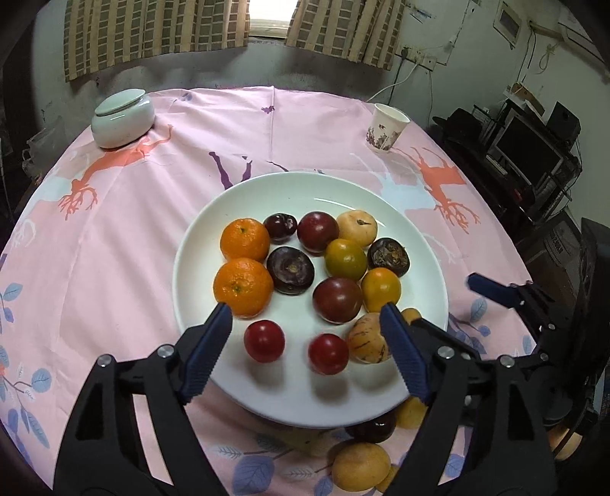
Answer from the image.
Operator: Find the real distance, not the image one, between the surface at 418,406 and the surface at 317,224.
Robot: approx 0.182 m
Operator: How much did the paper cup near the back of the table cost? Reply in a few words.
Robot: I can't tell from the photo.
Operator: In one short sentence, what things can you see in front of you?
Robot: I see a plate of assorted round fruits, a patterned cup, a lidded pot, a pink tablecloth, curtains, a monitor and black gripper fingers.
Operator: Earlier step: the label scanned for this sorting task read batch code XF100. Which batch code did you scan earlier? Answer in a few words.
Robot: Batch code XF100.
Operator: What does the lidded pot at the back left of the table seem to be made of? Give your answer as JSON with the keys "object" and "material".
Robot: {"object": "lidded pot", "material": "glazed ceramic"}
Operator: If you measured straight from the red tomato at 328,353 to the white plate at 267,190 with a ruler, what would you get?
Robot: The distance is about 0.178 m.
